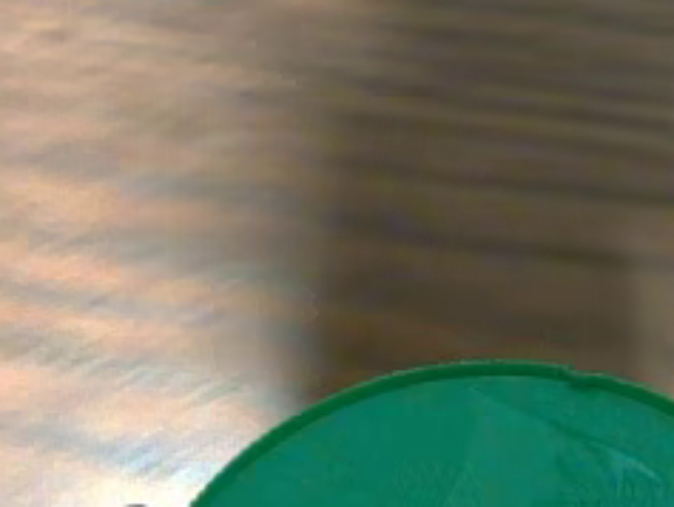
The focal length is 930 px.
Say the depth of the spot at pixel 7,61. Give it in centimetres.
17.6

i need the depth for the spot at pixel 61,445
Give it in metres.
0.170

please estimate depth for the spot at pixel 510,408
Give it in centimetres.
7.6

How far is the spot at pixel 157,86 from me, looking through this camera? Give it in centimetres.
17.4

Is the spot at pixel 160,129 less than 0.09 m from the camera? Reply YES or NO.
NO.

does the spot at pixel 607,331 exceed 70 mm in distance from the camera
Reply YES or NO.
YES.

